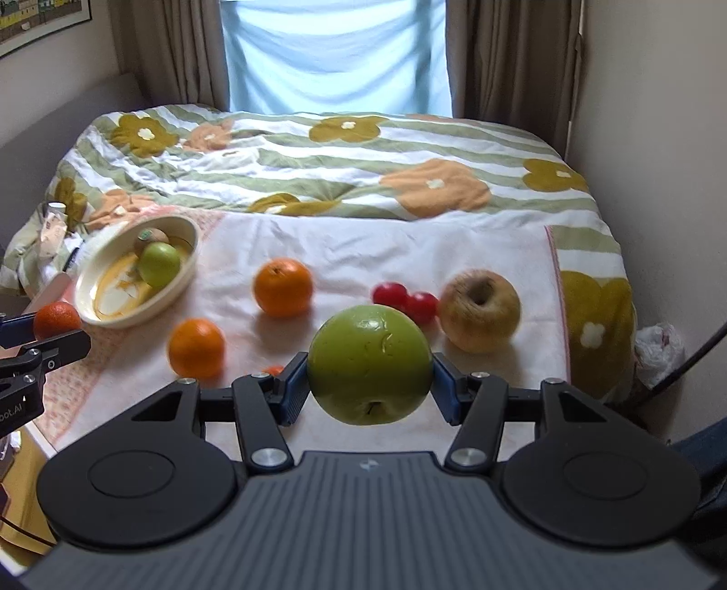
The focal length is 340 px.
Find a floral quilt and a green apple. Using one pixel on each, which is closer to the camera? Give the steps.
Floral quilt: pixel (362, 164), depth ≈ 93.0 cm
Green apple: pixel (369, 357), depth ≈ 11.2 cm
Depths: 11.2 < 93.0
Closer to the camera: green apple
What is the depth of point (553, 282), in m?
0.331
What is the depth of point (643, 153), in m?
0.655
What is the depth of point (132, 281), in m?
0.364
